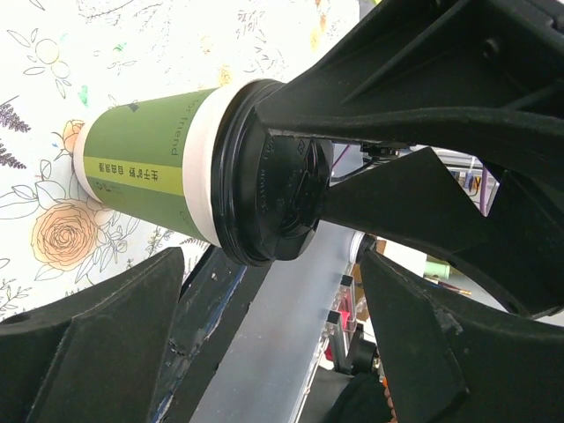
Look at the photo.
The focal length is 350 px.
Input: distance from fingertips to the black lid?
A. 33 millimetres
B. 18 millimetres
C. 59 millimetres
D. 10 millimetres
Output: A
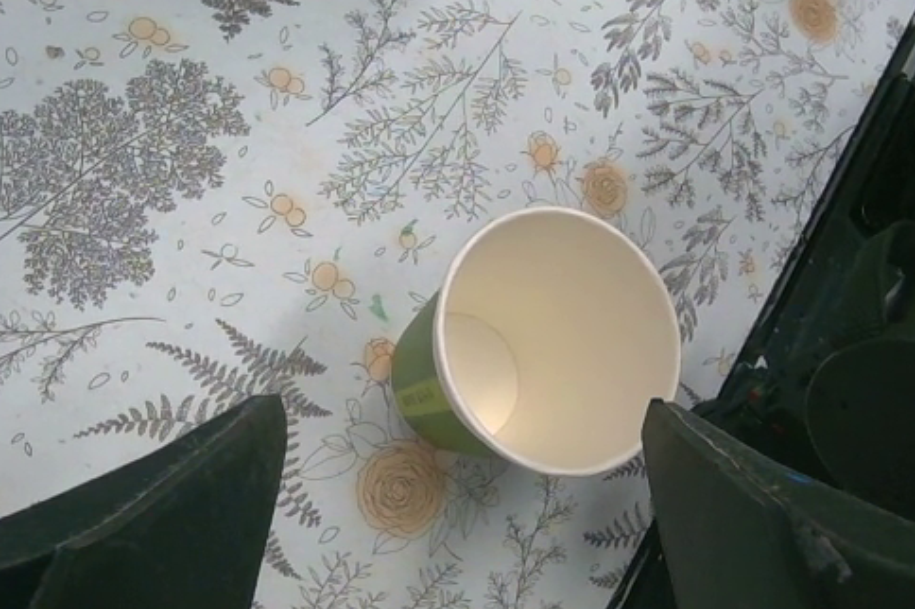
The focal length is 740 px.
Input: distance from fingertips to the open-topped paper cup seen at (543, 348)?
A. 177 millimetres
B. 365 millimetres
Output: A
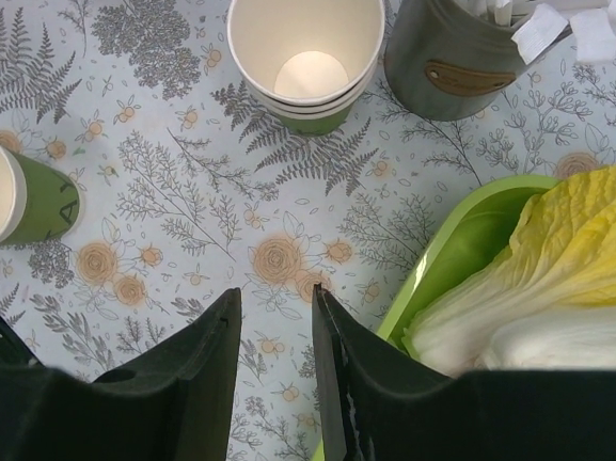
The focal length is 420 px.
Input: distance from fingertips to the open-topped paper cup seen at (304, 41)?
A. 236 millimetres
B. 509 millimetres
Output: A
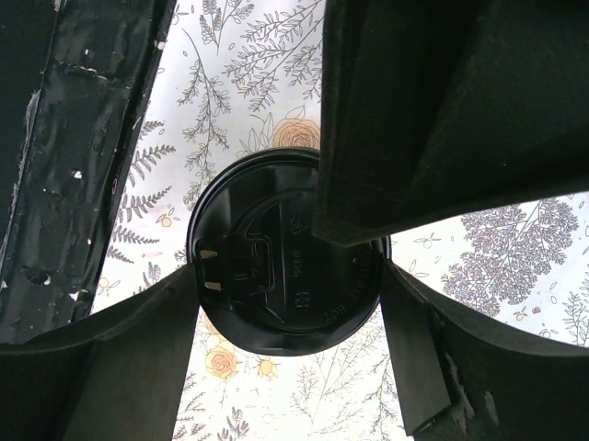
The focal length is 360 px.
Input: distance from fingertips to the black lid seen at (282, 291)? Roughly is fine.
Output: 9 millimetres
